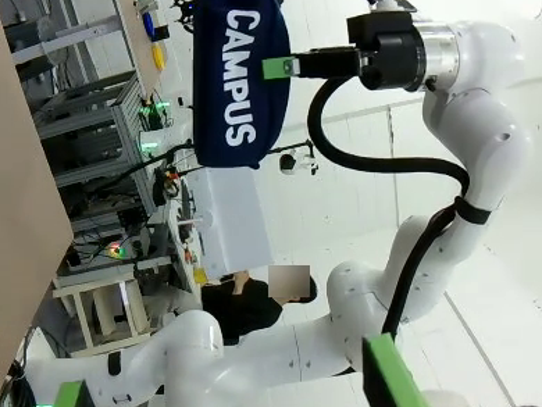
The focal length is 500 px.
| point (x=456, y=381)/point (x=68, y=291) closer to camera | point (x=68, y=291) |
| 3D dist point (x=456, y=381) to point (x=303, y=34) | 2.85 m |
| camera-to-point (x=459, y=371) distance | 3.21 m |
